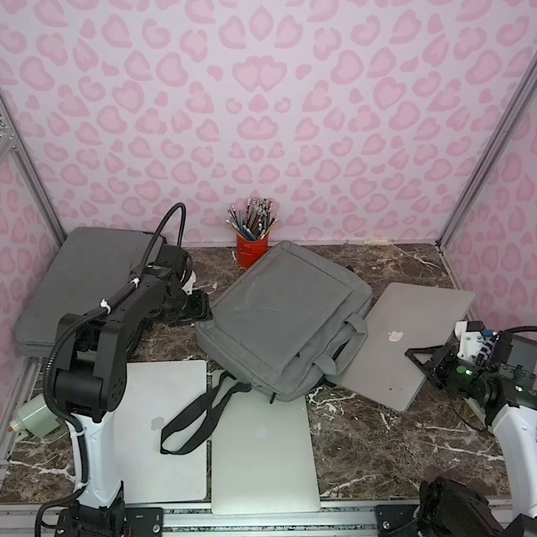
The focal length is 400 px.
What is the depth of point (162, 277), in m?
0.726
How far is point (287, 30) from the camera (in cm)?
83.3
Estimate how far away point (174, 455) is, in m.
0.822
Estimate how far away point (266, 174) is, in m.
1.086
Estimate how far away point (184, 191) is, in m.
1.128
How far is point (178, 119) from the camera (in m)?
0.972
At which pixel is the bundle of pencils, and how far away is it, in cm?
(253, 224), 111.3 cm
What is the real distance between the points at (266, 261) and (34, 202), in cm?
66.4
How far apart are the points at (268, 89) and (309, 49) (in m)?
0.119
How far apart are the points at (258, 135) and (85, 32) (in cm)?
43.9
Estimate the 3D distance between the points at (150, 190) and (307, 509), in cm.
86.7
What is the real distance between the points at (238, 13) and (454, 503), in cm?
97.4
